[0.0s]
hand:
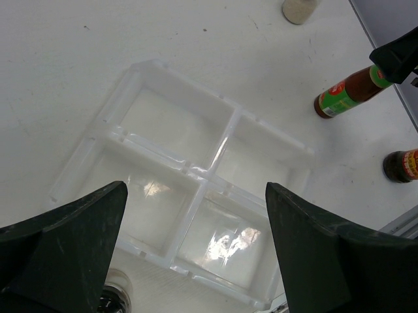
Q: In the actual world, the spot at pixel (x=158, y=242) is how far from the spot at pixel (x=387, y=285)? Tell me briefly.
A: approx 0.354 meters
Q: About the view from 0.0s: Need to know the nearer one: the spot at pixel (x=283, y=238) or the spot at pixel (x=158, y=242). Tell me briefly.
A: The spot at pixel (x=283, y=238) is the nearer one.
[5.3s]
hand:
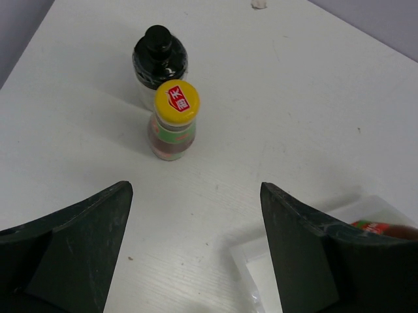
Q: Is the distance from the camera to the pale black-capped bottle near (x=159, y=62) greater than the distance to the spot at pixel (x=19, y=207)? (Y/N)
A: N.
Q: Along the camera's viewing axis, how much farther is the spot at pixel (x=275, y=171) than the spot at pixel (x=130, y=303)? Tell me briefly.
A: Roughly 0.053 meters.
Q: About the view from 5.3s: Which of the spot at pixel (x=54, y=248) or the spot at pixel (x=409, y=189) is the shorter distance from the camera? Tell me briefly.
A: The spot at pixel (x=54, y=248) is closer.
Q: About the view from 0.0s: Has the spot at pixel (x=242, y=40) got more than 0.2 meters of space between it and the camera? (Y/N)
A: Y.
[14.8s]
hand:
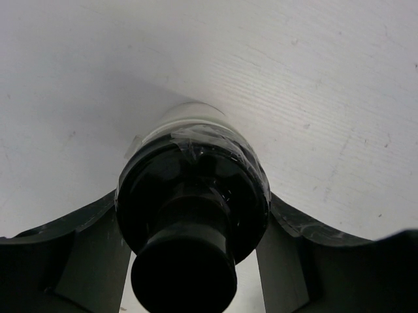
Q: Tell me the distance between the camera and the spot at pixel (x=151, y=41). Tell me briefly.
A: Around 0.173 meters.
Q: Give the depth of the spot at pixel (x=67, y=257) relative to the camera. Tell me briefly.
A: Maybe 0.072 meters.
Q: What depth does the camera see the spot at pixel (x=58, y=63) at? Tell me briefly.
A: It's about 0.175 meters away.
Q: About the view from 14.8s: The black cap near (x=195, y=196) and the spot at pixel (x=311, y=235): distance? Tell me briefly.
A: Just about 0.036 meters.
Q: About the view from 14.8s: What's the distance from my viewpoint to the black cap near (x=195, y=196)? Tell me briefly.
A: Depth: 0.083 meters.
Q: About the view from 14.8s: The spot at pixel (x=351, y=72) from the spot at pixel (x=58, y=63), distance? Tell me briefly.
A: 0.207 meters
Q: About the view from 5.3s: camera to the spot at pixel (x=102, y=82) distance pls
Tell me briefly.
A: Somewhere near 0.360 meters.
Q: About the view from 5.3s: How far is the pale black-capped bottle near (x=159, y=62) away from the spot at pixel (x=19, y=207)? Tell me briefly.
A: Close to 0.261 meters.
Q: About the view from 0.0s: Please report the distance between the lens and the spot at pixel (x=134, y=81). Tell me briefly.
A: Approximately 0.384 meters.
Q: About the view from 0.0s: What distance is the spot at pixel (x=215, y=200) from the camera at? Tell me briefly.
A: Estimated at 0.389 meters.
